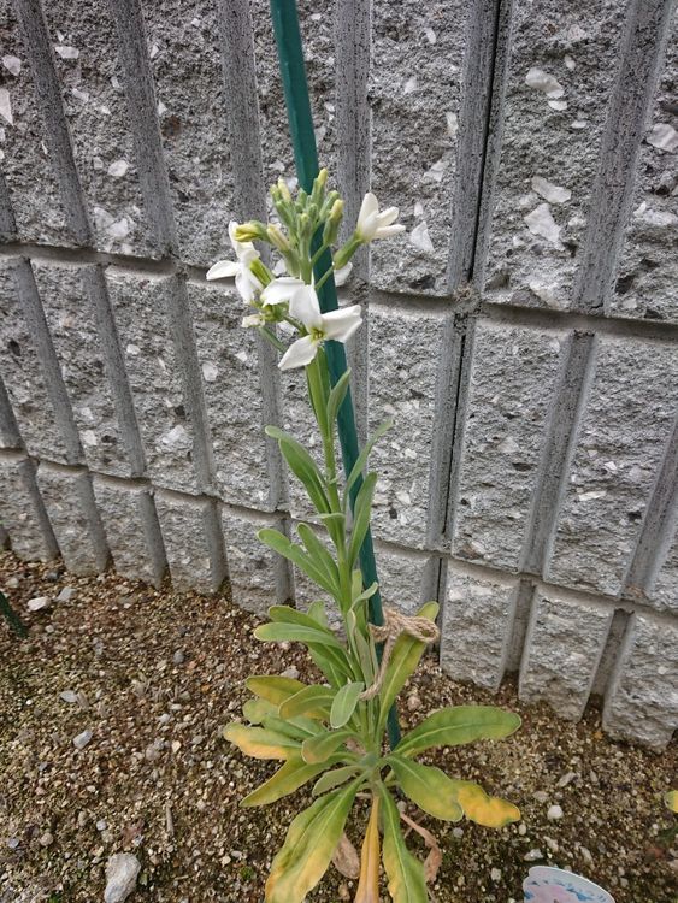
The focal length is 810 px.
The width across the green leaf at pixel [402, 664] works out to 0.02 meters.
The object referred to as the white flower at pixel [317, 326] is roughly 0.05 meters long.
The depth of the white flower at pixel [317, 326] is 0.41 meters.
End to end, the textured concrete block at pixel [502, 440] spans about 0.17 meters.
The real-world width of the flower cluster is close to 0.08 meters.
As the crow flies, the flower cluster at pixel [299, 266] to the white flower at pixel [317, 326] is 0.04 meters.
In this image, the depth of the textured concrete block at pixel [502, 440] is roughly 0.59 meters.
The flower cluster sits 0.42 meters from the camera.
